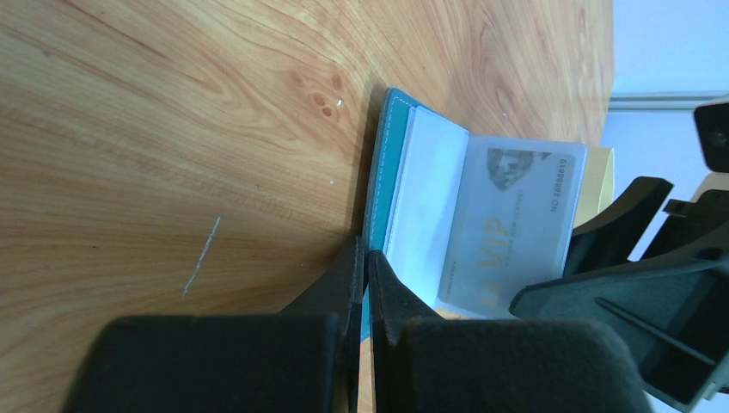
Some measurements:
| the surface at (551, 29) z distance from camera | 33.2 centimeters |
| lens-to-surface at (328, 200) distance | 13.8 centimeters |
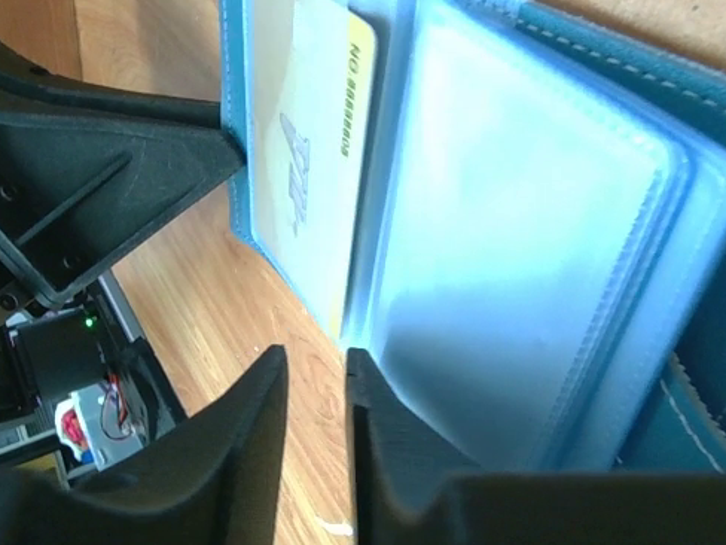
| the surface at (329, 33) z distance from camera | 13.2 centimeters |
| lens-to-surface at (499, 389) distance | 11.1 centimeters |
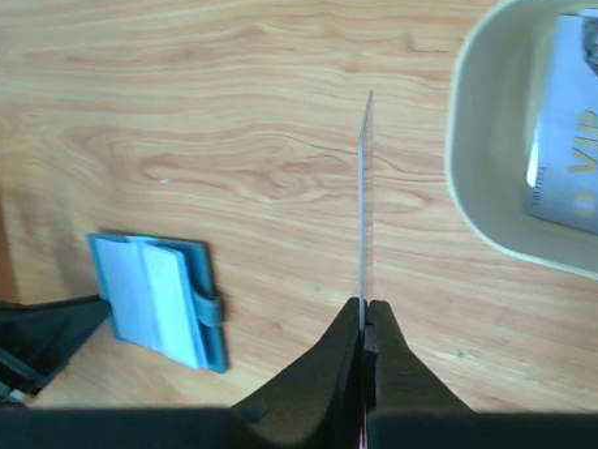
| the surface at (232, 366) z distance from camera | 44.6 centimeters |
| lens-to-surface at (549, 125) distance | 22.6 centimeters |
